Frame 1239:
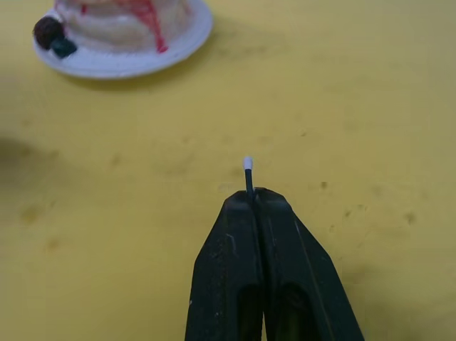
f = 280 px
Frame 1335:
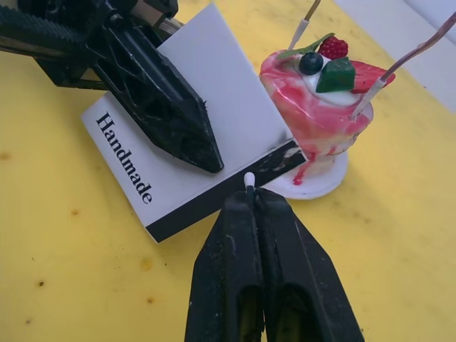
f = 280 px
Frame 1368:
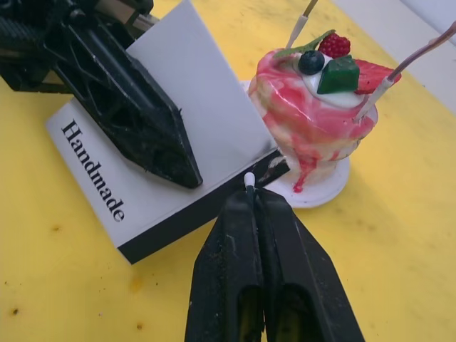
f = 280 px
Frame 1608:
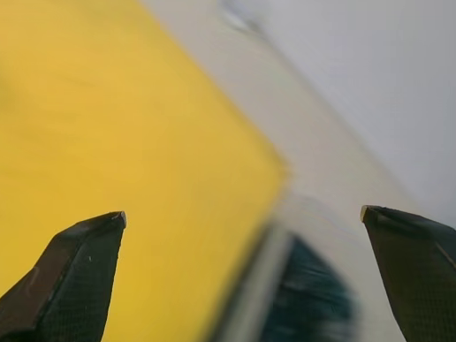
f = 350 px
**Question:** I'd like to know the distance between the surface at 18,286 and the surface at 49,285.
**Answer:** From the surface at 18,286 to the surface at 49,285 it is 7 mm.

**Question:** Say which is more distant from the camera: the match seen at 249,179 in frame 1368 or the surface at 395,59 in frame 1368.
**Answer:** Comparing the match seen at 249,179 in frame 1368 with the surface at 395,59 in frame 1368, the object at greater depth is the surface at 395,59 in frame 1368.

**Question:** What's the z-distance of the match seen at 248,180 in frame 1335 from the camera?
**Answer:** The match seen at 248,180 in frame 1335 appears at a camera distance of 111 mm.

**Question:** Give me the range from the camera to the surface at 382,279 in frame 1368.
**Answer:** The estimated depth of the surface at 382,279 in frame 1368 from the camera is 186 mm.

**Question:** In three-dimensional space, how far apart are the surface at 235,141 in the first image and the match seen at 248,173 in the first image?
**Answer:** Taking depth into account, the surface at 235,141 in the first image and the match seen at 248,173 in the first image are 38 mm apart.

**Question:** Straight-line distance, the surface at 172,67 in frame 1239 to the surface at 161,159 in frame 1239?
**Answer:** The direct distance between the surface at 172,67 in frame 1239 and the surface at 161,159 in frame 1239 works out to 79 mm.

